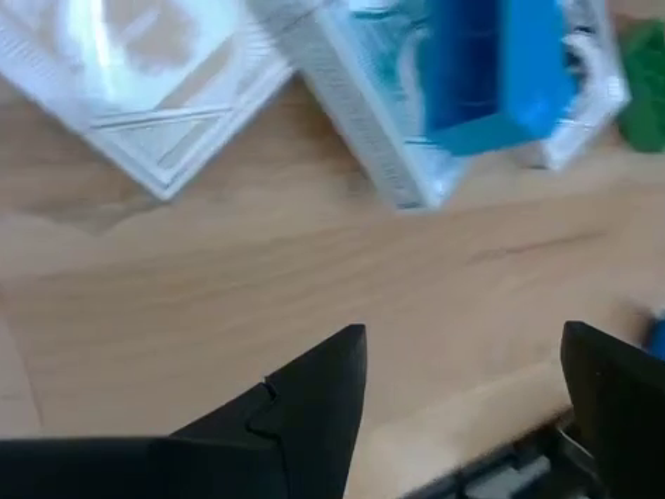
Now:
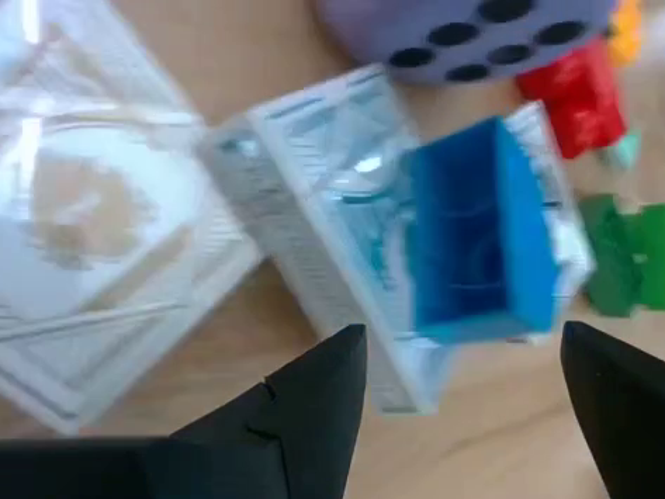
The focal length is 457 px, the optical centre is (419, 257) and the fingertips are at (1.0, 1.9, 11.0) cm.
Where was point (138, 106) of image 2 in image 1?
out of view
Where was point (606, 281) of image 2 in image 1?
[643, 115]
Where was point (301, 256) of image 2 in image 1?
[322, 69]
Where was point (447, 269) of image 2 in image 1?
[456, 83]
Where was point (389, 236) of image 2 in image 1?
[400, 51]
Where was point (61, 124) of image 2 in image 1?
out of view
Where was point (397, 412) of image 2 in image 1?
[411, 208]
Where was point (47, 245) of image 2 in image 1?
[124, 54]
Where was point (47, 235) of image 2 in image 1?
[123, 46]
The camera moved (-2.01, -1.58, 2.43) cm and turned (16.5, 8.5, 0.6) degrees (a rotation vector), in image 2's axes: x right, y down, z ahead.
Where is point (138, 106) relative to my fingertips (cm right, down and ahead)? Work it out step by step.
Match in image 1: out of view, so can't triangulate
Estimated depth ≈ 10.8 cm
Right of the camera = (x − centre x) × depth / focal length = (138 − 419) × 10.8 / 457 = -6.6 cm
Down from the camera = (y − centre y) × depth / focal length = (106 − 257) × 10.8 / 457 = -3.6 cm
Offset = (right, down, depth) − fingertips = (-6.6, -3.6, 10.8) − (1.0, 1.9, 11.0) = (-7.6, -5.5, -0.2) cm
Would the fingertips close on that exact spot? no
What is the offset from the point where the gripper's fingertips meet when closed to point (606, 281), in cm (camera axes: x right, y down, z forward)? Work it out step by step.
Match in image 1: (643, 115)
Lens distortion: small
With the camera's turn undone = (643, 115) rotated by (-16.5, -8.5, -0.6) degrees = (555, 253)
Parallax in x = 555 − 606 = -51 px
Pixels from centre = 555 − 419 = 136 px
Depth = (focal length × move right − pixels from centre × move ahead) / parallax = (457 × (-2.01) − 136 × 2.43) / (-51) = (-918.57 − 330.48) / (-51) = -1249.05 / (-51) = 24.5 cm
Right of the camera = (x − centre x) × depth / focal length = (606 − 419) × 24.5 / 457 = 10.0 cm
Down from the camera = (y − centre y) × depth / focal length = (281 − 257) × 24.5 / 457 = 1.3 cm
Offset = (right, down, depth) − fingertips = (10.0, 1.3, 24.5) − (1.0, 1.9, 11.0) = (9.0, -0.6, 13.5) cm
Would the fingertips close on that exact spot? no
